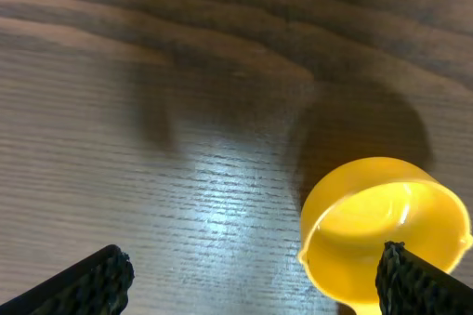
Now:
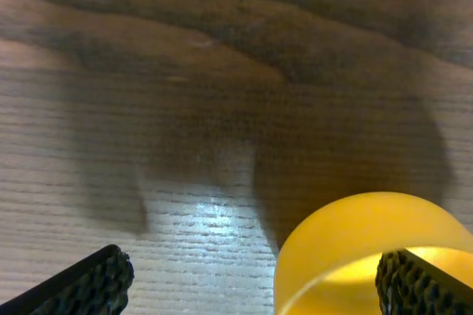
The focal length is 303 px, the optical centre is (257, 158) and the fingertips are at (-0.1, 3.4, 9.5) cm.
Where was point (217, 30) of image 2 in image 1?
[270, 42]
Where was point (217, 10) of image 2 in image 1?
[271, 29]
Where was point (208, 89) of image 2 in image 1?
[260, 82]
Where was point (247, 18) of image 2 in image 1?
[291, 35]
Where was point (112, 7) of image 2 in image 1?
[200, 23]
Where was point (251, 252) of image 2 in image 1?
[280, 208]
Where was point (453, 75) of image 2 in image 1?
[430, 80]
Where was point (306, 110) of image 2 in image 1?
[327, 100]
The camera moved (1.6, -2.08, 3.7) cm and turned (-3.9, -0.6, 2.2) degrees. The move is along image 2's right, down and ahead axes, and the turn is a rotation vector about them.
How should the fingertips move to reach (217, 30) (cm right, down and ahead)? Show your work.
In image 1: (270, 42)
Lens distortion: small
Corrected for the turn = (270, 42) rotated by (3.9, 0.6, -2.2) degrees = (269, 17)
Shift in x = 269 − 217 = 52 px
Pixels from centre = 269 − 257 = 12 px
Depth = (focal length × move right − pixels from centre × move ahead) ÷ shift = (303 × 1.6 − 12 × 3.7) ÷ 52 = (484.8 − 44.4) ÷ 52 = 440.4 ÷ 52 = 8.5 cm
Right of the camera = (x − centre x) × depth ÷ focal length = (217 − 257) × 8.5 ÷ 303 = -1.1 cm
Down from the camera = (y − centre y) × depth ÷ focal length = (30 − 158) × 8.5 ÷ 303 = -3.6 cm
From the fingertips = (right, down, depth) − fingertips = (-1.1, -3.6, 8.5) − (-0.1, 3.4, 9.5) = (-1.0, -7.0, -1.0) cm
Between the fingers? no
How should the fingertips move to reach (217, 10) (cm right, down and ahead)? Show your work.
In image 1: (271, 29)
Lens distortion: small
Corrected for the turn = (271, 29) rotated by (3.9, 0.6, -2.2) degrees = (269, 3)
Shift in x = 269 − 217 = 52 px
Pixels from centre = 269 − 257 = 12 px
Depth = (focal length × move right − pixels from centre × move ahead) ÷ shift = (303 × 1.6 − 12 × 3.7) ÷ 52 = (484.8 − 44.4) ÷ 52 = 440.4 ÷ 52 = 8.5 cm
Right of the camera = (x − centre x) × depth ÷ focal length = (217 − 257) × 8.5 ÷ 303 = -1.1 cm
Down from the camera = (y − centre y) × depth ÷ focal length = (10 − 158) × 8.5 ÷ 303 = -4.2 cm
From the fingertips = (right, down, depth) − fingertips = (-1.1, -4.2, 8.5) − (-0.1, 3.4, 9.5) = (-1.0, -7.6, -1.0) cm
Between the fingers? no
